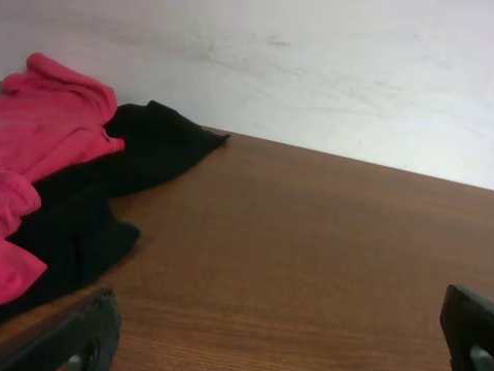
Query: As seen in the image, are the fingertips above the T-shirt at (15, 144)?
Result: No
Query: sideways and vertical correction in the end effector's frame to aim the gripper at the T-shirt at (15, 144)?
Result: 29.7 cm to the left; 4.8 cm down
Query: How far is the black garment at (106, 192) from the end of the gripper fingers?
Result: 33.4 cm
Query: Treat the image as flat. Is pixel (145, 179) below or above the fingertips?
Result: Above
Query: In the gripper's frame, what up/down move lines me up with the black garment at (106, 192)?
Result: 9.5 cm down
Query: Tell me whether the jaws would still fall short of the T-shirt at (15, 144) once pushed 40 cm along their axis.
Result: No
